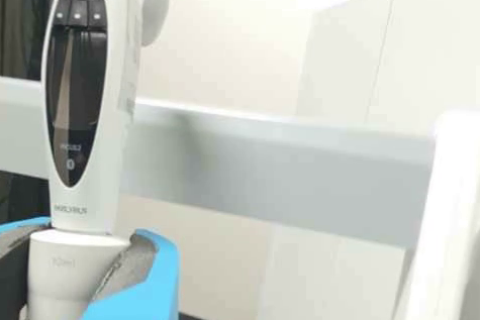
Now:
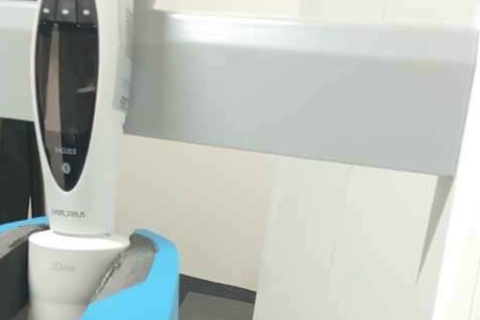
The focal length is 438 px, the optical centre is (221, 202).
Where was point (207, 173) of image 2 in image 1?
[208, 213]
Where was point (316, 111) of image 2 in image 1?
[308, 192]
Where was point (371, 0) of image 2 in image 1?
[360, 84]
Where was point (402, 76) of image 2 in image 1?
[375, 170]
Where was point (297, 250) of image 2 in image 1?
[291, 296]
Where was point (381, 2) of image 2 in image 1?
[368, 87]
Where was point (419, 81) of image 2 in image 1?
[389, 175]
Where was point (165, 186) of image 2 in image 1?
[166, 223]
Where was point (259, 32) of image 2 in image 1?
[265, 129]
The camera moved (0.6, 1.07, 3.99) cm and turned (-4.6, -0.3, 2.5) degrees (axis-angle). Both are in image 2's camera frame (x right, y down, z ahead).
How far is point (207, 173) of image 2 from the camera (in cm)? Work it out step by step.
Same point in image 1: (208, 213)
Lens distortion: small
Without the rotation = (208, 213) rotated by (4.6, 0.3, -2.5) degrees = (210, 178)
Shift in y = 178 - 173 = 5 px, too small to triangulate
Depth by eye ≈ 98.6 cm
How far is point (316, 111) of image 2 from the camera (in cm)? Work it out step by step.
Same point in image 1: (308, 192)
Lens distortion: small
Without the rotation = (308, 192) rotated by (4.6, 0.3, -2.5) degrees = (310, 153)
Shift in y = 153 - 111 = 42 px
Pixels from centre = 153 - 202 = -49 px
Depth = (focal length · move down - pixels from centre · move ahead) / shift = (438 · 1.07 - (-49) · 3.99) / 42 = (468.66 - (-195.51)) / 42 = 664.17 / 42 = 15.8 cm
